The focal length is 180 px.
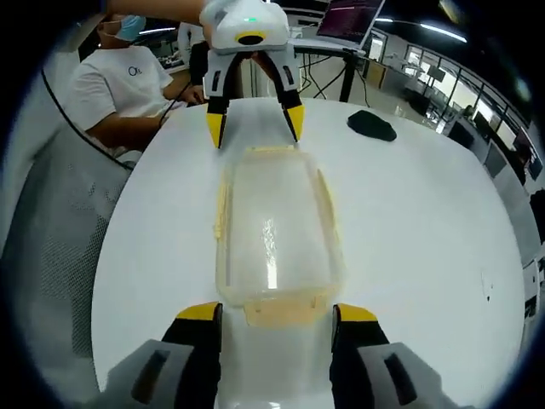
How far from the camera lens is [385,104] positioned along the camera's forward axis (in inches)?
95.49

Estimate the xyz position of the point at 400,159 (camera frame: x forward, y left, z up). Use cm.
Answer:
(24.6, -22.4, 10.1)

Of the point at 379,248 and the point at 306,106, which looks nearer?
the point at 379,248

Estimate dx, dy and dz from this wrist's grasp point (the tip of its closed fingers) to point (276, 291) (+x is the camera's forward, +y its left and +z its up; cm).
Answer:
(1.5, 0.9, -0.7)

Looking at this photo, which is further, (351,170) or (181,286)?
(351,170)

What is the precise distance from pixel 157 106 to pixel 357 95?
327.4 centimetres

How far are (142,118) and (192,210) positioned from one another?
0.47 m

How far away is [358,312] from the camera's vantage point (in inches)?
3.41

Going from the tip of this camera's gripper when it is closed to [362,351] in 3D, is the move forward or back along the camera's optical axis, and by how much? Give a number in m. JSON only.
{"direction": "back", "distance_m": 0.077}

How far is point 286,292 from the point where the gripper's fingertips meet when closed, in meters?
0.02

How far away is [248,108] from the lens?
0.32 meters

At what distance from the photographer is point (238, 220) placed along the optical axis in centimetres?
17.9

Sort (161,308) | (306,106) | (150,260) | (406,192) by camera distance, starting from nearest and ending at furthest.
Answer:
(161,308)
(150,260)
(406,192)
(306,106)

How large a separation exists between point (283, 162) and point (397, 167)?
18.9cm

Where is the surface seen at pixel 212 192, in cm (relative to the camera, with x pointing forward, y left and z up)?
(19.9, 7.1, 2.9)

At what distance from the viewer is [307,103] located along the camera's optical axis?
0.34 meters

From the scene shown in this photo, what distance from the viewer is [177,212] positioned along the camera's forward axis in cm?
18.3

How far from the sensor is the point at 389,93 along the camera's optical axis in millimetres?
2999

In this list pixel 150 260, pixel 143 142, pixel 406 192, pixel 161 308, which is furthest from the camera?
pixel 143 142

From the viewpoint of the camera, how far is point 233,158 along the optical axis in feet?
0.75

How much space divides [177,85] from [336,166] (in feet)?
2.81

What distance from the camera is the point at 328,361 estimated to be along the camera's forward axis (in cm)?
10.8

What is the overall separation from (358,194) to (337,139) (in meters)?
0.12

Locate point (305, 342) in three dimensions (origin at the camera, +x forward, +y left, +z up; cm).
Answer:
(11.9, -2.6, -10.2)

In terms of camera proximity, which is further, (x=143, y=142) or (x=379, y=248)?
(x=143, y=142)

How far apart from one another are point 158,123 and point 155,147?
23.6 cm

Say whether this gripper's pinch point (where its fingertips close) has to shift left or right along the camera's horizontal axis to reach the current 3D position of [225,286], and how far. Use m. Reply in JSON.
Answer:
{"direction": "left", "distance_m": 0.053}
